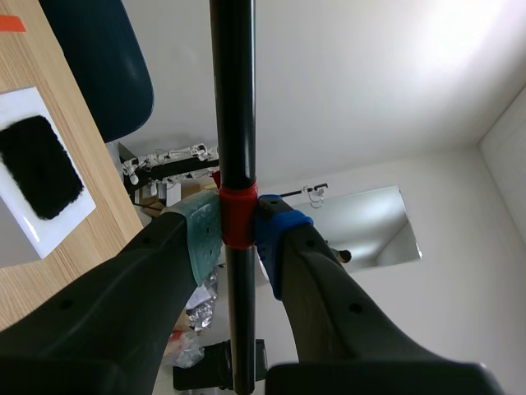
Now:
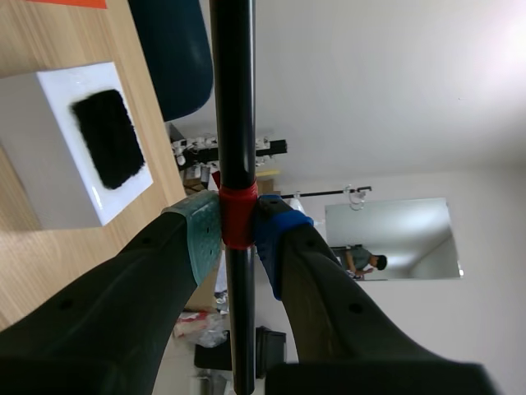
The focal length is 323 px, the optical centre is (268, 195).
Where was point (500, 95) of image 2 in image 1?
[432, 85]
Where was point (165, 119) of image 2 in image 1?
[106, 140]
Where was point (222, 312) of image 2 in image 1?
[196, 329]
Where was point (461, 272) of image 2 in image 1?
[420, 254]
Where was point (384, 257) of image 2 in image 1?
[347, 251]
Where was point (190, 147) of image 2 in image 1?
[142, 165]
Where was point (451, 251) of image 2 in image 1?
[409, 235]
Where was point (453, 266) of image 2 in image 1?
[413, 249]
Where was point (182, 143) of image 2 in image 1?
[133, 162]
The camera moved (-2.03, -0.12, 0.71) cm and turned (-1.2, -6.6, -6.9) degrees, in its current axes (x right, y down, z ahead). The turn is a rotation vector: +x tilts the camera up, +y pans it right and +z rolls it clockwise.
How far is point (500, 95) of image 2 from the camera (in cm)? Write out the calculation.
Same point in image 1: (432, 85)
Lens distortion: small
Without the rotation = (432, 85) rotated by (1.2, 6.6, 6.9) degrees = (497, 94)
Parallax in x = 497 - 500 = -3 px, too small to triangulate
Depth ≈ 184.5 cm
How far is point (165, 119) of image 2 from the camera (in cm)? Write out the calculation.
Same point in image 1: (106, 140)
Lens distortion: small
Without the rotation = (106, 140) rotated by (1.2, 6.6, 6.9) degrees = (157, 120)
Parallax in x = 157 - 165 = -8 px, too small to triangulate
Depth ≈ 67.9 cm
